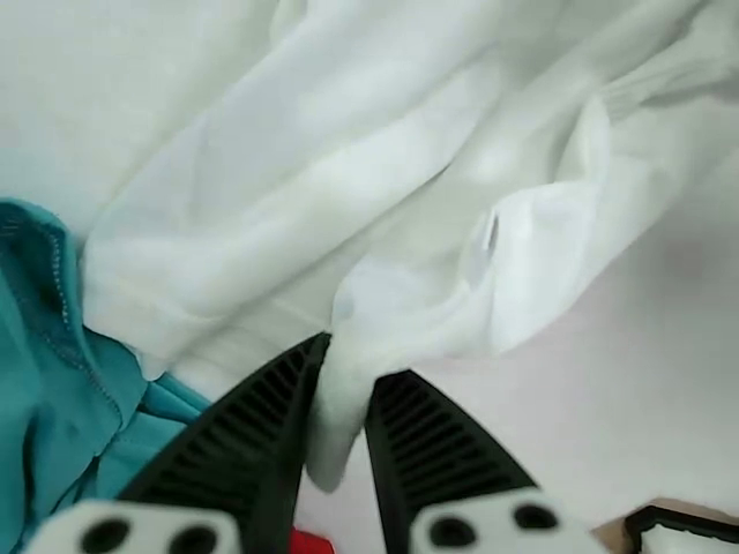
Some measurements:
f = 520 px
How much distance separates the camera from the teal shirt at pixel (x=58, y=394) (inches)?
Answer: 6.8 in, roughly.
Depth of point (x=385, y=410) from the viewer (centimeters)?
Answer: Point (x=385, y=410) sits about 10.9 cm away.
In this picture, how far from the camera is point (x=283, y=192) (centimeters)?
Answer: 17.8 cm.
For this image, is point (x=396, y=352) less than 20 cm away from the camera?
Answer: Yes.
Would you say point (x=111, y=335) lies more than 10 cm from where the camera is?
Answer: Yes.
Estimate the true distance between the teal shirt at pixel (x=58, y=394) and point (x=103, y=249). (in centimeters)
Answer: ~5.1 cm
